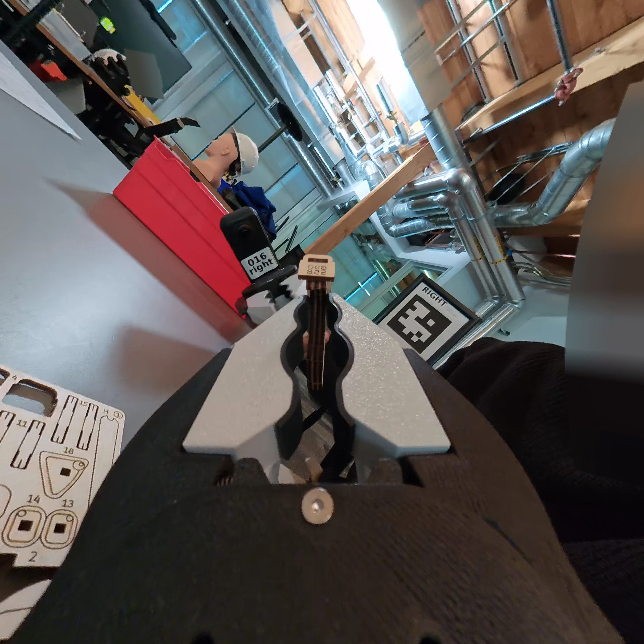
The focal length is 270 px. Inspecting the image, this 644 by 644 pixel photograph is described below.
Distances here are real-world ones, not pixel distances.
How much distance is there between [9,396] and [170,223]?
0.364m

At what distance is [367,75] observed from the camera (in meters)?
3.640

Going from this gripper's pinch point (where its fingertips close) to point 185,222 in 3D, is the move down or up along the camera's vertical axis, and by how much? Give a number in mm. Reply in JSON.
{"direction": "up", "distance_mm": 138}

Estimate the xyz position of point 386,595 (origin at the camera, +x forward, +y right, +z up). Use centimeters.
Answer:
(4.0, 1.0, -4.1)

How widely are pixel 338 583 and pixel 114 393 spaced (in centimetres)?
16.7

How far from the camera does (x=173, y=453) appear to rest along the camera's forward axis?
62 millimetres

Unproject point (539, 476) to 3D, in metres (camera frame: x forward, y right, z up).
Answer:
(0.254, 0.205, -0.145)

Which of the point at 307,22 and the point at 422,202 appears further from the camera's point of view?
the point at 307,22

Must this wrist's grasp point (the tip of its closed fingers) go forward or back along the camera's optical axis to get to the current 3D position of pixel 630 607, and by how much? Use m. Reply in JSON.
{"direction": "forward", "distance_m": 0.023}

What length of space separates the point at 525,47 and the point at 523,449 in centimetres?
333.6

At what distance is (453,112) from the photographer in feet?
9.298

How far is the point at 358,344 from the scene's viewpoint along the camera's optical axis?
3.82 inches

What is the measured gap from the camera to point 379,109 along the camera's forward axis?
3703 millimetres

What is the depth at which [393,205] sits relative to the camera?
4143 mm

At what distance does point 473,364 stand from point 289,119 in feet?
11.087

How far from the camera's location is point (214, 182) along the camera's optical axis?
1.689m

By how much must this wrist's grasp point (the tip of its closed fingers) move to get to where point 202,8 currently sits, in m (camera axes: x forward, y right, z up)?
(4.459, -2.035, 5.336)

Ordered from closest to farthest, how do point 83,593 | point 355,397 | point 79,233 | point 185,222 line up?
point 83,593, point 355,397, point 79,233, point 185,222

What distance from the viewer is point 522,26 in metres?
2.102

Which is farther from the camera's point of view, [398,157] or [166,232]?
[398,157]

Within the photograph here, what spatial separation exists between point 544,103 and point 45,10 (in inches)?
101.15

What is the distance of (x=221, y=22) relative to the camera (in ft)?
15.627

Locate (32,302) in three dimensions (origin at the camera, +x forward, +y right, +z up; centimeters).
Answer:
(15.3, -16.4, 1.1)

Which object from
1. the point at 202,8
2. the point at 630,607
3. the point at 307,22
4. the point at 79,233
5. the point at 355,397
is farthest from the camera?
the point at 202,8

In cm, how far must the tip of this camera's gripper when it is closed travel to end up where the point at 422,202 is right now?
333.2

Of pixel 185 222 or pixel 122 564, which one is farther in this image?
pixel 185 222

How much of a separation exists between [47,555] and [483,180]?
156.79 inches
